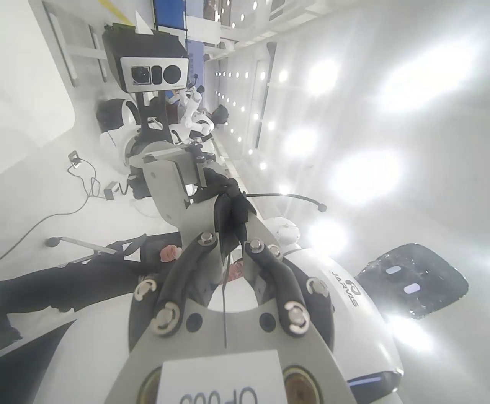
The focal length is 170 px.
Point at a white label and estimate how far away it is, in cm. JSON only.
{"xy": [250, 378], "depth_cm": 4.4}
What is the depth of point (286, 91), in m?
4.826
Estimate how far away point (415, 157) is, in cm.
249.2
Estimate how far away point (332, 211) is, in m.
3.920
